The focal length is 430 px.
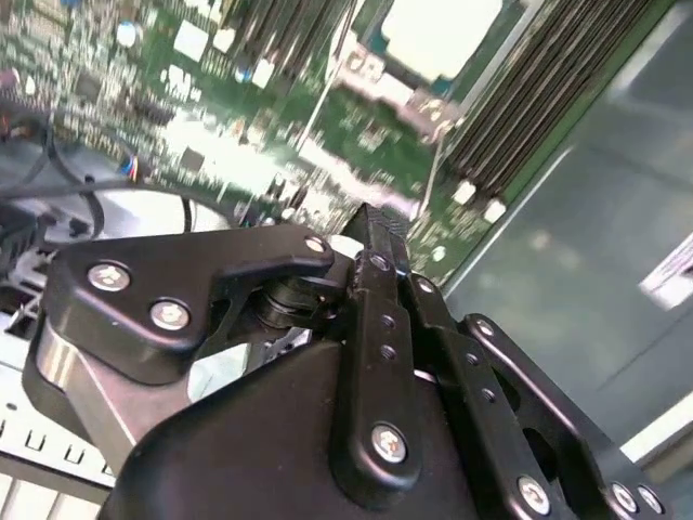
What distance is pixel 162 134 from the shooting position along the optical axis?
0.22 meters

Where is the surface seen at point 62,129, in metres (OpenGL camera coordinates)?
(-0.147, 0.066, -0.221)

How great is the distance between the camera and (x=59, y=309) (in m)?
0.07

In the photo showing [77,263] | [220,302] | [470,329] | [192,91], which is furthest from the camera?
[192,91]

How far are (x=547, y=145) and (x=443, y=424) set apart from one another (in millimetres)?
193

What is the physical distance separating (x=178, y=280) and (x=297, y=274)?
0.116ft

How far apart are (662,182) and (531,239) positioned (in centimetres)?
6.4

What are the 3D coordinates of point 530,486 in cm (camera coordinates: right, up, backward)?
(3.0, -3.7, -6.9)

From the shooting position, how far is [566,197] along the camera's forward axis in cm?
20.8

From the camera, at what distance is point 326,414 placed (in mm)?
74

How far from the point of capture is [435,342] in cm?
10.3

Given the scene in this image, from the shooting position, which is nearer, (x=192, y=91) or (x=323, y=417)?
(x=323, y=417)

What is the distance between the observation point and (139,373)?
0.07 metres

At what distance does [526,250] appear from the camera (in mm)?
216

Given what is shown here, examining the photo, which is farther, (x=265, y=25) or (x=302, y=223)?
(x=302, y=223)

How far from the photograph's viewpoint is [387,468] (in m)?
0.06

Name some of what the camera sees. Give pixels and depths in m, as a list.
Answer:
- cpu (442, 33): 0.197 m

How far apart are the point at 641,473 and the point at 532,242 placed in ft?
0.45
